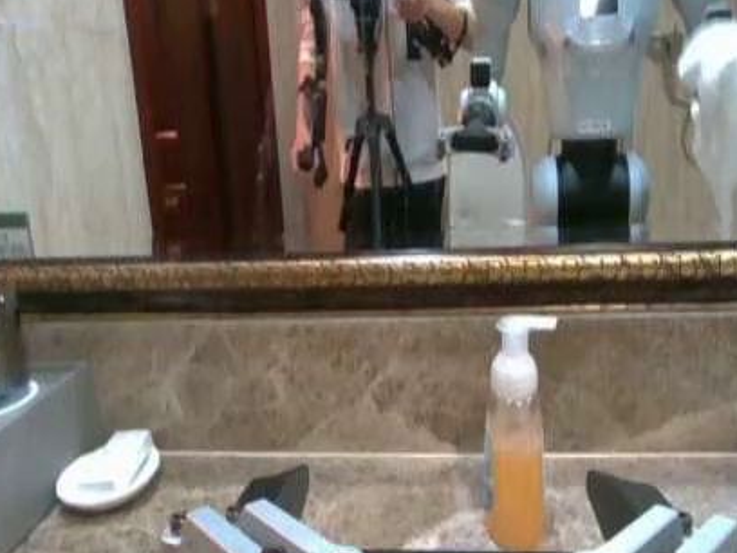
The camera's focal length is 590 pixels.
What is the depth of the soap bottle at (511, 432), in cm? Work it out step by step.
True size ≈ 4.7 cm
Opposite edges: (487, 431), (543, 434)
Apparent size = sqrt((543 - 487)^2 + (434 - 431)^2) = 56 px
Distance = focal length * true size / apparent size = 590 * 4.7 / 56 = 49.5 cm
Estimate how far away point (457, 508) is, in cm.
55.2
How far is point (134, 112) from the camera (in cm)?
111.5
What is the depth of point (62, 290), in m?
0.63
